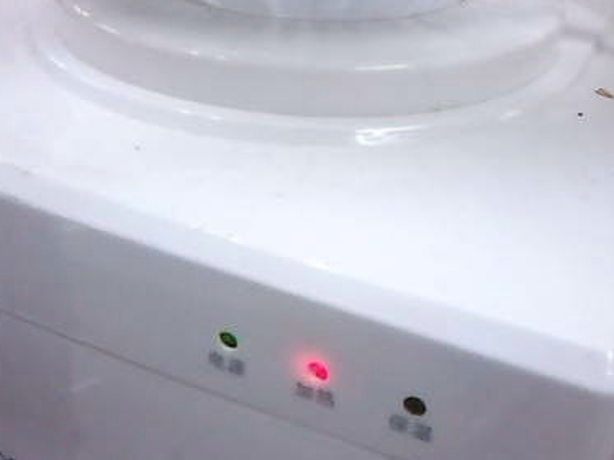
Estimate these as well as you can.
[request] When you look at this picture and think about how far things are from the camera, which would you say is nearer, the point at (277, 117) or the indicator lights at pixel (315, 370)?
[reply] the indicator lights at pixel (315, 370)
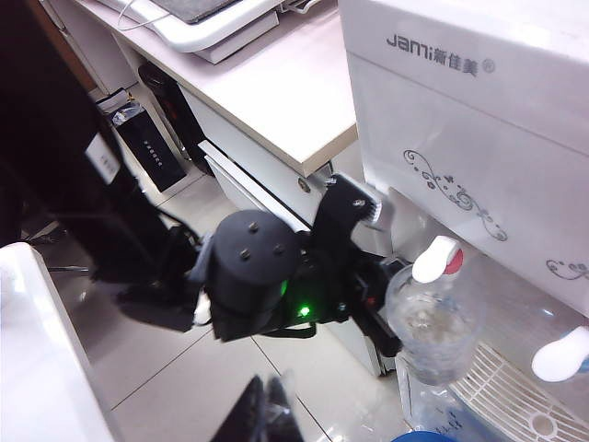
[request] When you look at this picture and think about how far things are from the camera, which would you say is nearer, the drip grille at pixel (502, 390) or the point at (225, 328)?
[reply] the point at (225, 328)
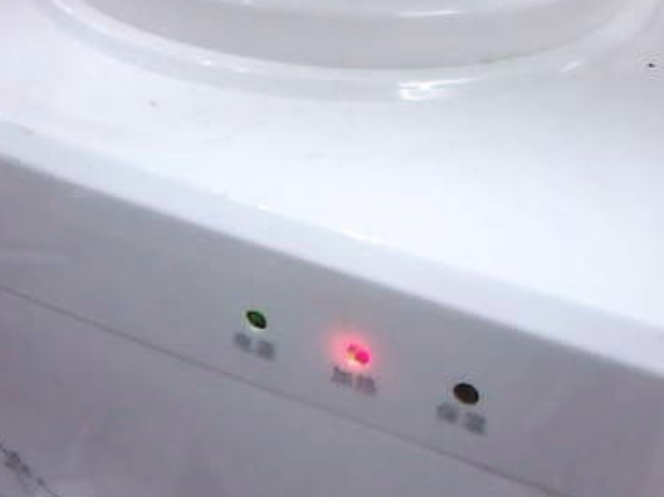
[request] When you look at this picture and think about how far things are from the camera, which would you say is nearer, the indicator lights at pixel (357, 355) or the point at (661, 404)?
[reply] the point at (661, 404)
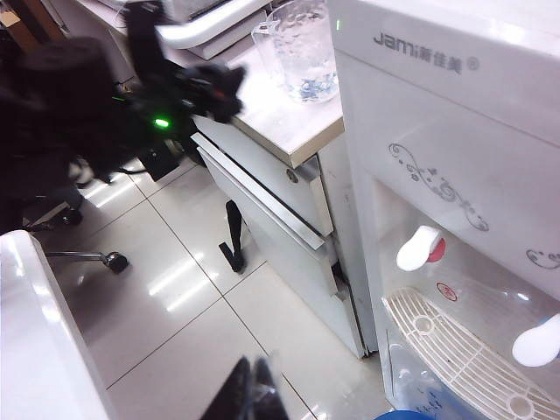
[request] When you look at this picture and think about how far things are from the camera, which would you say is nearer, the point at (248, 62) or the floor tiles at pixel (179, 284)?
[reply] the point at (248, 62)
